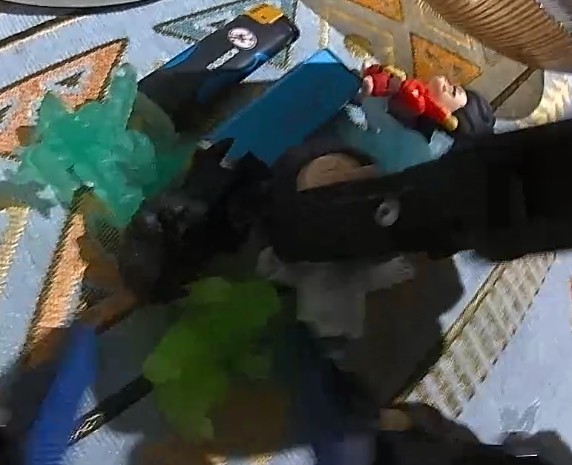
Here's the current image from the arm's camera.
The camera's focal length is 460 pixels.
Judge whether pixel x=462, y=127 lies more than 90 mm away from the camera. yes
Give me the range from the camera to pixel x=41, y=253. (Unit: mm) about 121 mm
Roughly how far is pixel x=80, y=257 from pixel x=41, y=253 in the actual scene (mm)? about 12 mm
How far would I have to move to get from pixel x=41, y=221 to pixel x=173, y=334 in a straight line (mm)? about 53 mm
